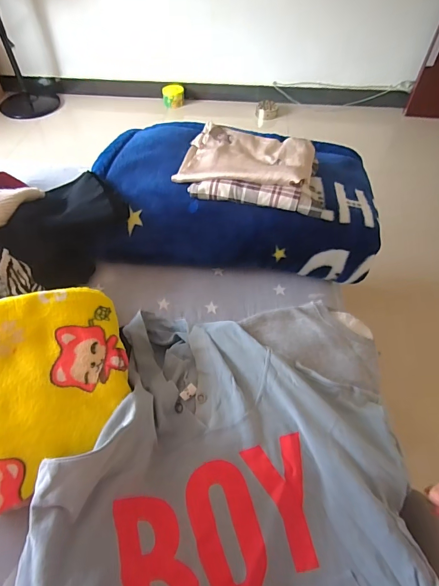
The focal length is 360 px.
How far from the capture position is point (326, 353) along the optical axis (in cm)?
61.0

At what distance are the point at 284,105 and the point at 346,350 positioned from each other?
2277 millimetres

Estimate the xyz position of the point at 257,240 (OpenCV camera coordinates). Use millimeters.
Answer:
(81, -111, 762)

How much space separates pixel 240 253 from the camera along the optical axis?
0.772 metres

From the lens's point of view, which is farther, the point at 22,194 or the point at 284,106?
the point at 284,106

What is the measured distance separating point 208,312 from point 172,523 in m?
0.416

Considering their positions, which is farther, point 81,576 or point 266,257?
point 266,257

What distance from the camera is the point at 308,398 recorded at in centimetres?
53.9

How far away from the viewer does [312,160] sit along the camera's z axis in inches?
31.82

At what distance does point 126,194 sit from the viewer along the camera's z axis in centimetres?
80.4

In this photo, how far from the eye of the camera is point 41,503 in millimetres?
392

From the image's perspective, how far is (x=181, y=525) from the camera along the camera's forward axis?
460 mm

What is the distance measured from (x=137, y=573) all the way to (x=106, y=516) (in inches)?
2.85

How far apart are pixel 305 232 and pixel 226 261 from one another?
17.5cm

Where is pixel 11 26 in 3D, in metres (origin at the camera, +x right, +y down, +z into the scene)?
(-1.271, -1.625, 2.178)

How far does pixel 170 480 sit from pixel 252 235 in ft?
1.606

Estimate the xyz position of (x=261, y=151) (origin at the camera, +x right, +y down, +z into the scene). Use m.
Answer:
(0.099, -0.332, 0.853)

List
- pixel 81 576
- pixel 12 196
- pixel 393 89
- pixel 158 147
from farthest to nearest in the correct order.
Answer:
pixel 393 89 → pixel 158 147 → pixel 12 196 → pixel 81 576

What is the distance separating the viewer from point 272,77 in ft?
8.380

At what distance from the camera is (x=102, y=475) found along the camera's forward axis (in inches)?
17.20

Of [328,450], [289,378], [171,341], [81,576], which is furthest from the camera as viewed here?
[171,341]

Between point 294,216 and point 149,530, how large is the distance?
0.604 m

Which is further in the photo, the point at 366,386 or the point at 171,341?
the point at 171,341
